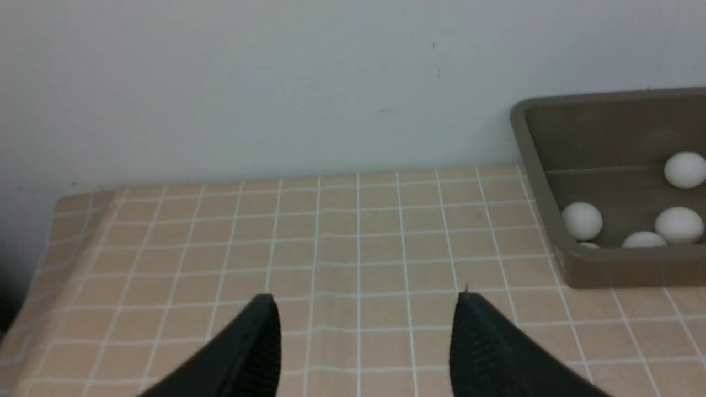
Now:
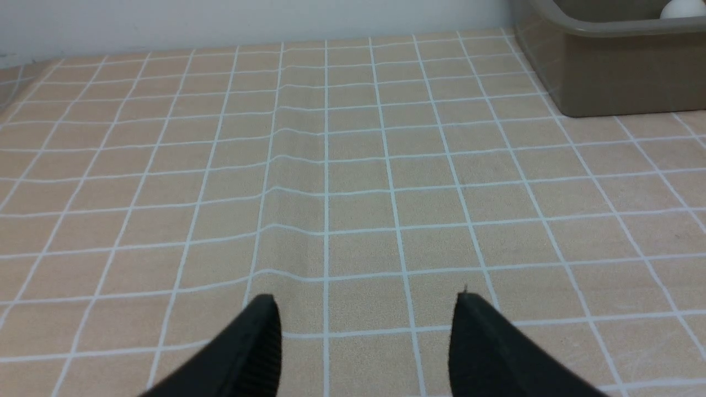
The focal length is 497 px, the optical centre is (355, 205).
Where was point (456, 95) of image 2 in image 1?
[473, 253]
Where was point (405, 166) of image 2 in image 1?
[427, 341]
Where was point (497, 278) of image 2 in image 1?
out of view
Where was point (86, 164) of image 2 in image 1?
[160, 327]
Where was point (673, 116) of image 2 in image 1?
[663, 290]
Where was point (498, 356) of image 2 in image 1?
on the gripper
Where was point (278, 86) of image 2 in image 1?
[317, 235]
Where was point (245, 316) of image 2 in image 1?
on the gripper
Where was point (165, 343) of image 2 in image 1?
out of view
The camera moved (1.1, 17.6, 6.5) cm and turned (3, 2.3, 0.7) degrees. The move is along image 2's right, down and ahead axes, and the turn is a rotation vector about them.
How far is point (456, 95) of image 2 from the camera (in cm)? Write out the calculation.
Match in image 1: (473, 253)
Lens distortion: small
Without the rotation = (473, 253) rotated by (-3, -2.3, -0.7) degrees = (454, 278)
Shift in y = 278 − 95 = 183 px
Pixels from centre = 278 − 205 = 73 px
Depth = (focal length × move down − pixels from centre × move ahead) / shift = (497 × 17.6 − 73 × 6.5) / 183 = (8747.2 − 474.5) / 183 = 8272.7 / 183 = 45.2 cm
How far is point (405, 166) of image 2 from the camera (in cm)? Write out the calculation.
Match in image 1: (427, 341)
Lens distortion: small
Without the rotation = (427, 341) rotated by (-3, -2.3, -0.7) degrees = (410, 368)
Shift in y = 368 − 166 = 202 px
Pixels from centre = 368 − 205 = 163 px
Depth = (focal length × move down − pixels from centre × move ahead) / shift = (497 × 17.6 − 163 × 6.5) / 202 = (8747.2 − 1059.5) / 202 = 7687.7 / 202 = 38.1 cm
